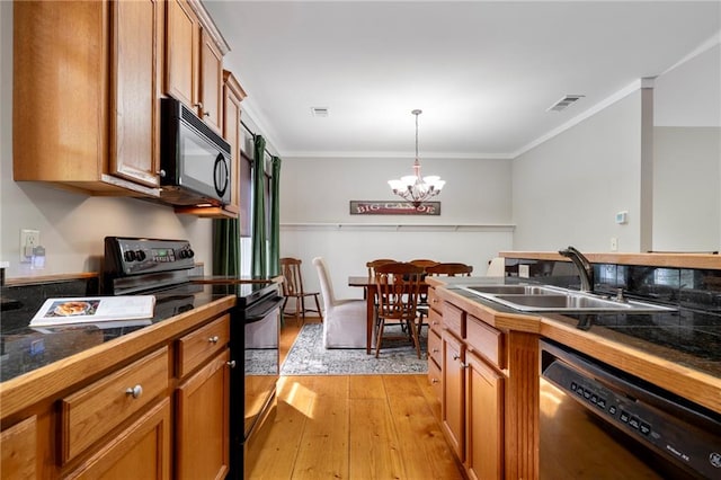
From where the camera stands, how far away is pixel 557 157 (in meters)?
4.57

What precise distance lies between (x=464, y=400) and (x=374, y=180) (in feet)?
14.6

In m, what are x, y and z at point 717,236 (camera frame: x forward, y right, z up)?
(4.06, 4.11, 0.05)

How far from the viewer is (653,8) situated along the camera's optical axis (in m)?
2.25

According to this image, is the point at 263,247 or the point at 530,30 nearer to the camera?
the point at 530,30

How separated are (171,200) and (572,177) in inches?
170

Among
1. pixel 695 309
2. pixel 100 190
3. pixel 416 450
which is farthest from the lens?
pixel 416 450

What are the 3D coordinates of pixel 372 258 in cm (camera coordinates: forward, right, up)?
(560, 19, -30)

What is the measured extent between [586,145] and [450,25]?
256 centimetres

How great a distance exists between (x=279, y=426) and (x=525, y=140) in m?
4.77

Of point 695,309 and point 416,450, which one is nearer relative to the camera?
point 695,309

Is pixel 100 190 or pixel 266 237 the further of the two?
pixel 266 237

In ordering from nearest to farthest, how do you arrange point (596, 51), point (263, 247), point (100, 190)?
1. point (100, 190)
2. point (596, 51)
3. point (263, 247)

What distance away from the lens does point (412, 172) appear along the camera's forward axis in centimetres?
569

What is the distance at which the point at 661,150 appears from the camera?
4219mm

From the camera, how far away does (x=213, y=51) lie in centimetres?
198

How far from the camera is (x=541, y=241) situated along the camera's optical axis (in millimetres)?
4961

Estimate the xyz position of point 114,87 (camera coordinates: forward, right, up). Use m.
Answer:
(1.14, -0.80, 0.49)

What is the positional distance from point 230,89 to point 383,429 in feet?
7.57

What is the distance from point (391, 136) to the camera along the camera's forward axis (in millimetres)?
4809

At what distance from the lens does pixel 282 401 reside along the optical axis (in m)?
2.43

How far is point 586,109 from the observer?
3.89 m

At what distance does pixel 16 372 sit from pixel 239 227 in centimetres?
267
